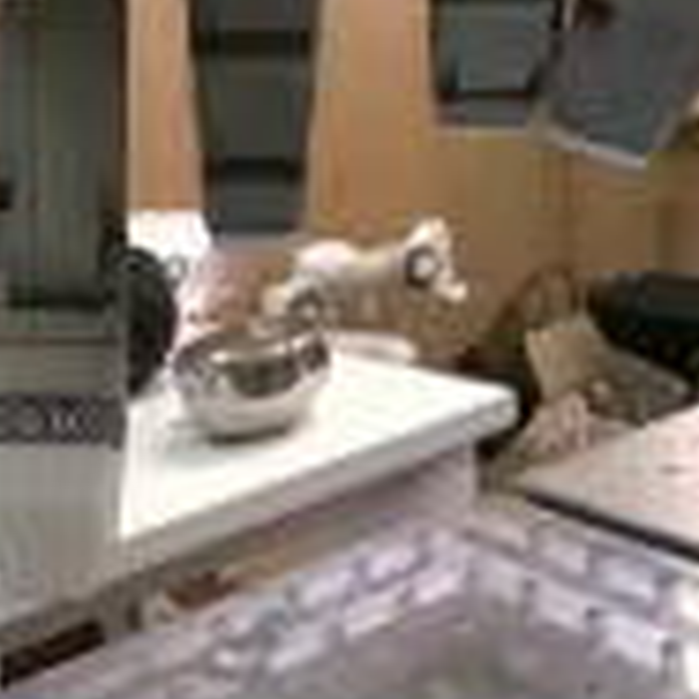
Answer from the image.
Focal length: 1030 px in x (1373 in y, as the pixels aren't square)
Prompt: Depth of pixel [642, 387] from the viewer? I need it in m.
Response: Approximately 2.502 m

Prompt: depth of pixel [635, 635]
I need it in m.
Response: Approximately 0.277 m

Prompt: Report the depth value at pixel [605, 251]. I need it in m.
Response: Approximately 3.233 m

